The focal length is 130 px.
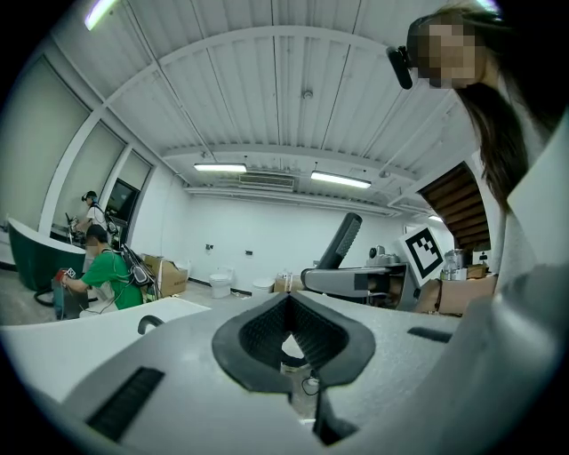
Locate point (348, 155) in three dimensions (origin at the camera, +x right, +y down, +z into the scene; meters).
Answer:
(1.144, -1.312, 2.181)

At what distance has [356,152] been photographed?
6.911 feet

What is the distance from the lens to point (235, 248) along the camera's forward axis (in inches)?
135.80

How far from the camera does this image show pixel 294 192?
3905mm

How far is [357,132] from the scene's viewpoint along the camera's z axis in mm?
1711

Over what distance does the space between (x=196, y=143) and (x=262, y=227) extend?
252.0cm

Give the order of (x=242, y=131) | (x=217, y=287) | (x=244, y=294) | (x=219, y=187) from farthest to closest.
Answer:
1. (x=219, y=187)
2. (x=244, y=294)
3. (x=217, y=287)
4. (x=242, y=131)

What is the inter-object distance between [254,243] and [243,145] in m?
2.356

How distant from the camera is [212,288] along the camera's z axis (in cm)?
250.2

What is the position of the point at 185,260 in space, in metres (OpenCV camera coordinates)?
(-2.687, 0.933, 3.043)

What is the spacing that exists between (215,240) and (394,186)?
486.7cm

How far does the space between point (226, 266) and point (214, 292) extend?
90.6 cm

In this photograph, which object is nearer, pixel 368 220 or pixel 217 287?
pixel 217 287

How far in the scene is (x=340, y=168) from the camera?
2.584 m

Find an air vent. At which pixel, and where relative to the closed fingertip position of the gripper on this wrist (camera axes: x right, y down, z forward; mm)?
(267, 182), offset (-456, -1091, 2988)

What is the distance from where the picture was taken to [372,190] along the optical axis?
3.131 meters

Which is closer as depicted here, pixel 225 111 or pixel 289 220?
pixel 225 111

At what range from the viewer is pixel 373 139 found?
171.9 cm
